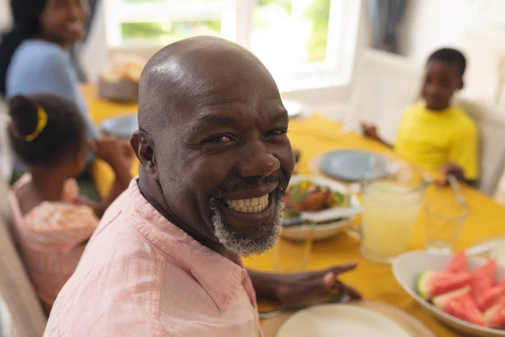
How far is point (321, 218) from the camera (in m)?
1.121
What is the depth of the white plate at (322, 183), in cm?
111.5
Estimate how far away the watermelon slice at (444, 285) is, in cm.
90.9
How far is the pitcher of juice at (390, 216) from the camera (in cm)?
108.4
